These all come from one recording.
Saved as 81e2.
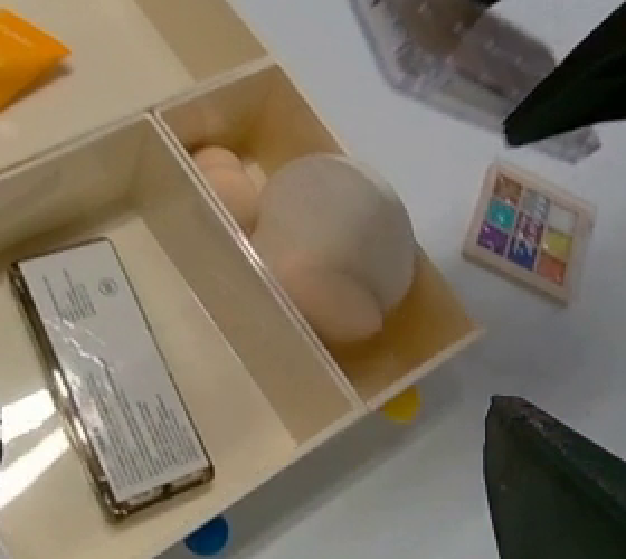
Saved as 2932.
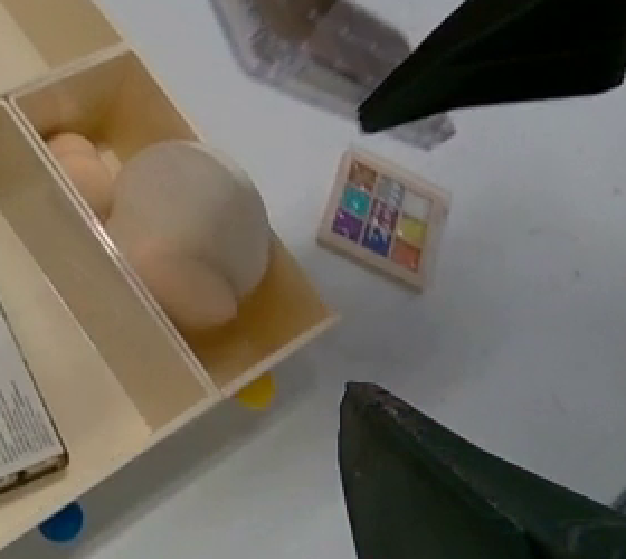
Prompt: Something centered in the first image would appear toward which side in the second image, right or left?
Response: Left.

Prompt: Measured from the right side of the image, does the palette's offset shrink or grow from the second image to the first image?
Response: Shrink.

